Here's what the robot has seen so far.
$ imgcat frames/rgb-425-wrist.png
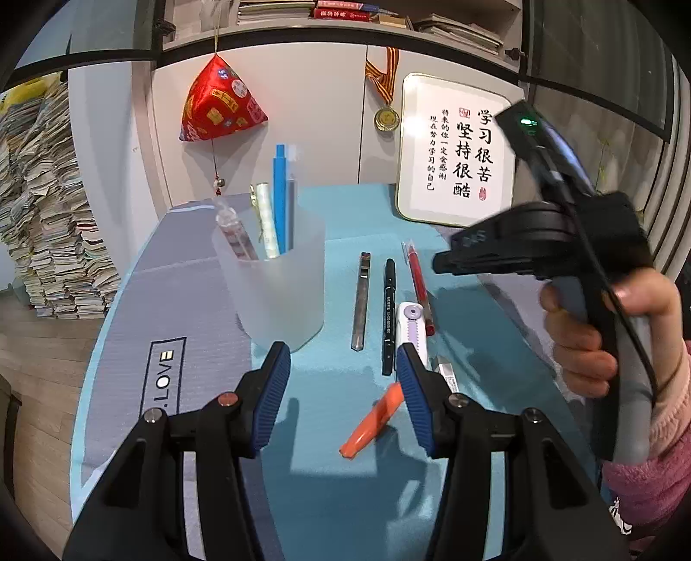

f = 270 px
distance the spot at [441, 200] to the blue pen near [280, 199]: 266 mm
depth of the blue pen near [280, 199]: 182 mm
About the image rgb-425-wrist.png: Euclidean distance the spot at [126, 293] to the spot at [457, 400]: 335 mm
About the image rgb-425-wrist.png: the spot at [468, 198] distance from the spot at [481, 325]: 215 mm
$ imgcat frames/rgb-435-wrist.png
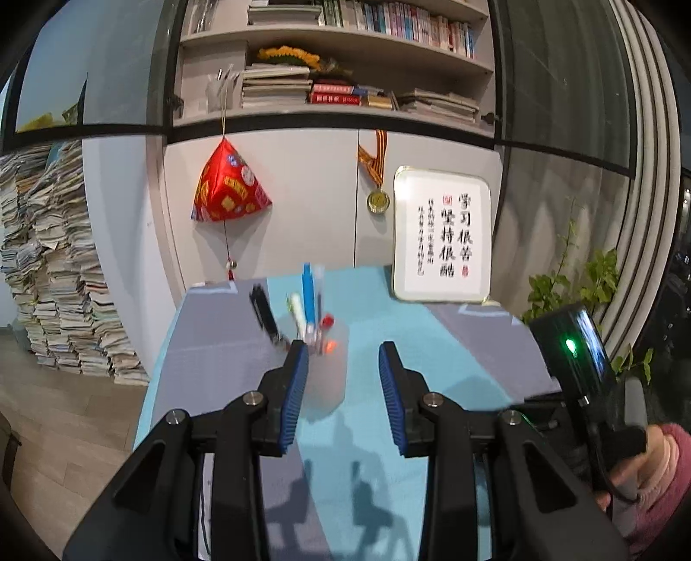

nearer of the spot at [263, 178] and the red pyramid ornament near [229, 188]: the red pyramid ornament near [229, 188]
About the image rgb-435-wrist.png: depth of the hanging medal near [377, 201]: 703 mm
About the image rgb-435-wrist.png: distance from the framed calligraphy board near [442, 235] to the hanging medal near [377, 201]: 305 mm
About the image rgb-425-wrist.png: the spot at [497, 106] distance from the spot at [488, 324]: 351 mm
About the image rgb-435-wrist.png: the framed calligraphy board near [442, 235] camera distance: 446 mm
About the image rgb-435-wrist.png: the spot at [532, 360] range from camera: 314 mm
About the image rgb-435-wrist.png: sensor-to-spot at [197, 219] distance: 577 mm
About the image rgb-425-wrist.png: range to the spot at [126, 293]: 231 mm
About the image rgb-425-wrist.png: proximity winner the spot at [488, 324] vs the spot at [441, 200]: the spot at [488, 324]
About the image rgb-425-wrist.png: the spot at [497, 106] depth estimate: 308 mm
